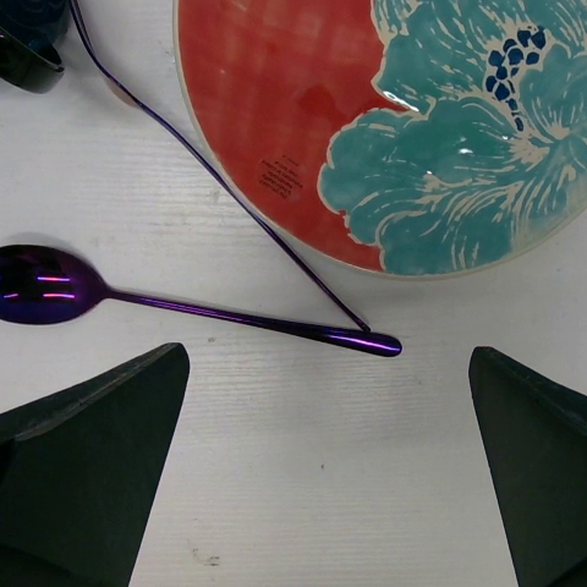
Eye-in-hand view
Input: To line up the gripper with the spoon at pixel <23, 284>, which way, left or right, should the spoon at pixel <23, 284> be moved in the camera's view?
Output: Right
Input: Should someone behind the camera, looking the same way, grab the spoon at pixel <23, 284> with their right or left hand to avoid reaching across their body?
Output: Left
